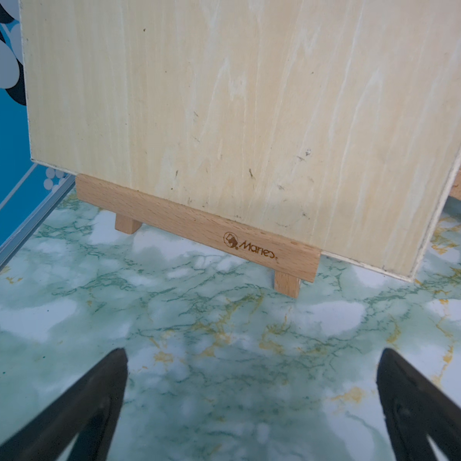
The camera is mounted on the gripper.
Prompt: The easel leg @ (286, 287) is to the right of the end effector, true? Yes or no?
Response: Yes.

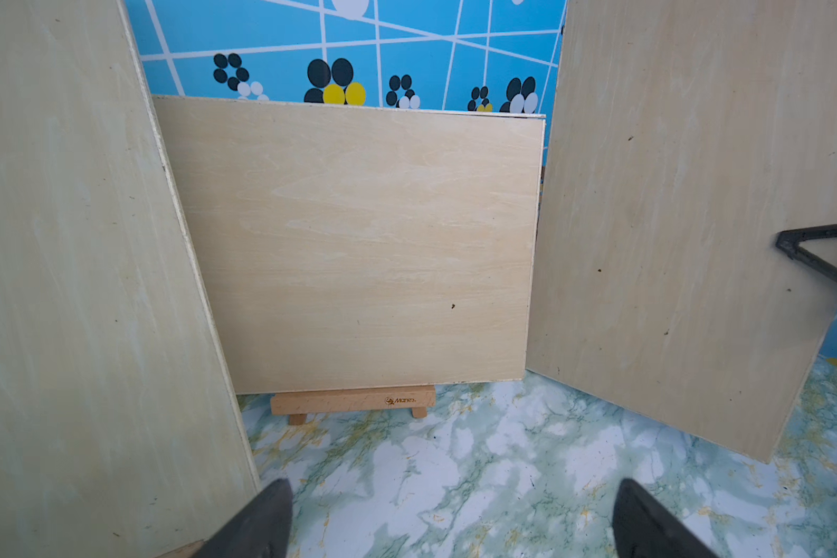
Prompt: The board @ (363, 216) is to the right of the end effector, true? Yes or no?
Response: No.

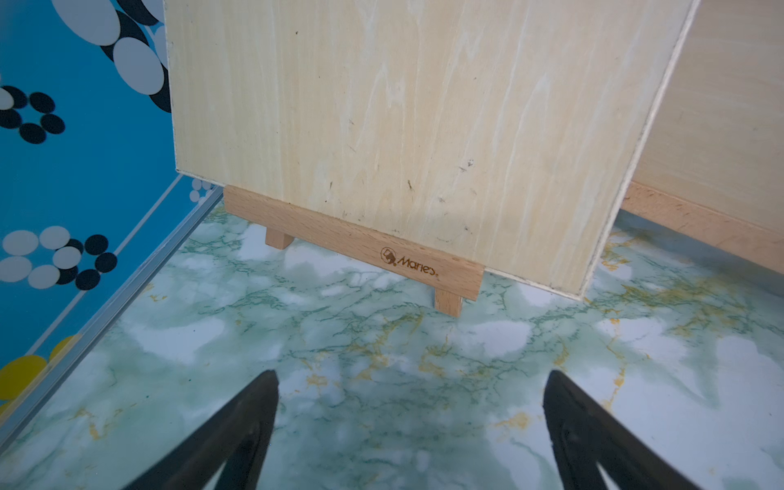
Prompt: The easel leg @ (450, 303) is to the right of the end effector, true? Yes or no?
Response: Yes.

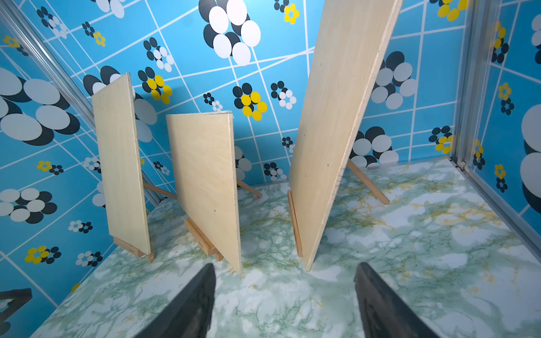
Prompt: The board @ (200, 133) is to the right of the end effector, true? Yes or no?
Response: No.

